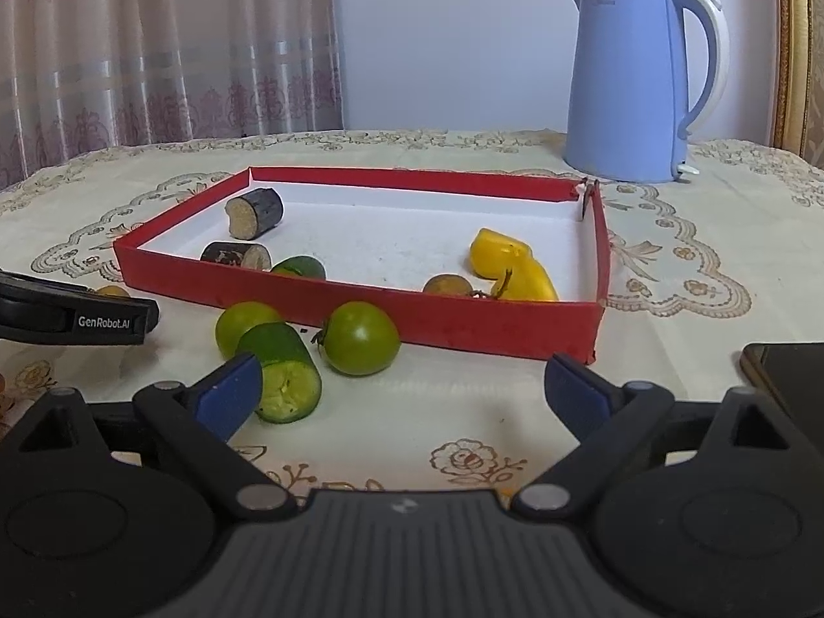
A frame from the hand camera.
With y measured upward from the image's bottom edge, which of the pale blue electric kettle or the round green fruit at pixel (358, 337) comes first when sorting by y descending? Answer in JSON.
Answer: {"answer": "the pale blue electric kettle"}
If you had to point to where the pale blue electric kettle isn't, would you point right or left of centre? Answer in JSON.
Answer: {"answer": "left"}
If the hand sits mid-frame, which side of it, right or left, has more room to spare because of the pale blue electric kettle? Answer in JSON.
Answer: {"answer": "left"}
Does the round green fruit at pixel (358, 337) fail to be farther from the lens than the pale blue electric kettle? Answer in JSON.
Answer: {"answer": "yes"}
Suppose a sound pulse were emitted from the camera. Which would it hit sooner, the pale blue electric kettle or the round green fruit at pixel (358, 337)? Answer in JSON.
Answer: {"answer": "the round green fruit"}
